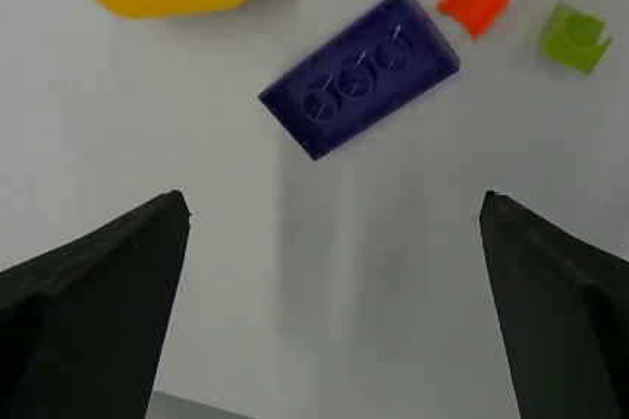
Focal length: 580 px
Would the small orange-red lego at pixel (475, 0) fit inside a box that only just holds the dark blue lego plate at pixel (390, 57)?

yes

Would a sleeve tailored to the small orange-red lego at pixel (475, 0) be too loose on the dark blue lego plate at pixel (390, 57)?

no

